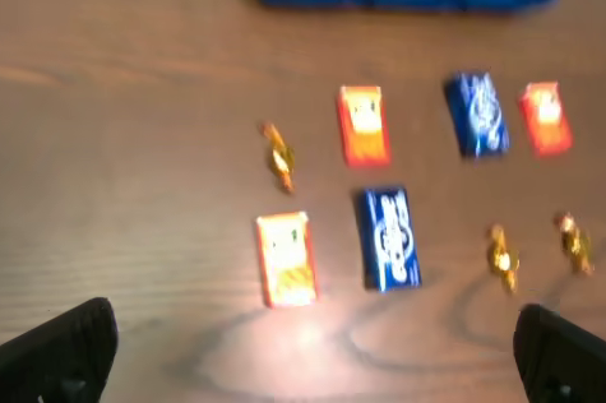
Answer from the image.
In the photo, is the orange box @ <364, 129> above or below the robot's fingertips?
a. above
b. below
a.
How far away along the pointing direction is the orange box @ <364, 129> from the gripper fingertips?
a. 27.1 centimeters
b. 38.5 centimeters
a.
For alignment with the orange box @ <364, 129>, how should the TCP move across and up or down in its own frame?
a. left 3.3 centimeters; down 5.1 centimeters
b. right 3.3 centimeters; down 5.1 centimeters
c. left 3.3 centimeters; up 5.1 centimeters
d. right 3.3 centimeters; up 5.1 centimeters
b.
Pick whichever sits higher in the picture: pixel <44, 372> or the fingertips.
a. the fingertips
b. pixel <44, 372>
a.
